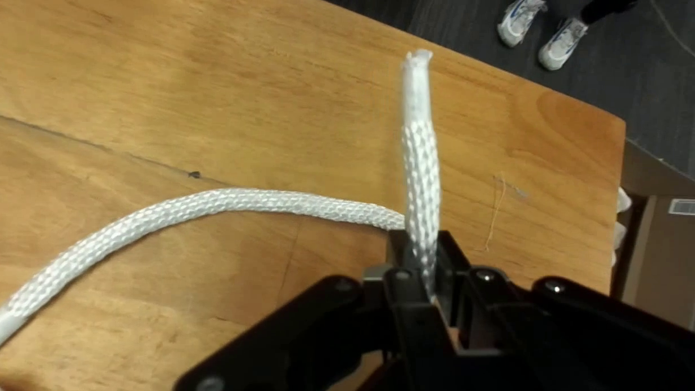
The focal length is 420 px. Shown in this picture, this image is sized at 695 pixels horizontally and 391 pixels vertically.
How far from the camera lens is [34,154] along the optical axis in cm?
22.7

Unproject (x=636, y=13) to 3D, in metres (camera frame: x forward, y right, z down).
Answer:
(1.707, 1.174, -0.739)

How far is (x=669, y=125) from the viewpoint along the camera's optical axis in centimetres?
164.2

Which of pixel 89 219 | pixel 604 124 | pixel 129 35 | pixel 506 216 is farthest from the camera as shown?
pixel 604 124

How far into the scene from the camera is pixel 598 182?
1.051ft

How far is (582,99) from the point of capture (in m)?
1.552

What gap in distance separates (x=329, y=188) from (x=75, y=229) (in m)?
0.144

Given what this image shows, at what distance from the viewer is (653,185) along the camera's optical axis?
1.397 metres

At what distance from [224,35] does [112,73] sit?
7.1 centimetres

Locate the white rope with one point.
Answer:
(264, 200)

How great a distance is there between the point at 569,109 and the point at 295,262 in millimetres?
243

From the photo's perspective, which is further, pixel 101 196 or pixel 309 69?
pixel 309 69

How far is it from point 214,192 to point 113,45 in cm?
10.9

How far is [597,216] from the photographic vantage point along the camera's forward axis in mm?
314

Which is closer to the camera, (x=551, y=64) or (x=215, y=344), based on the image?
(x=215, y=344)

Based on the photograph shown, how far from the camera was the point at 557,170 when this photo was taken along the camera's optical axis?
1.024 feet

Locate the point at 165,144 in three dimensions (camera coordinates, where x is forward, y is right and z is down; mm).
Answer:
(245, -107, -30)

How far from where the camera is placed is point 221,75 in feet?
0.863
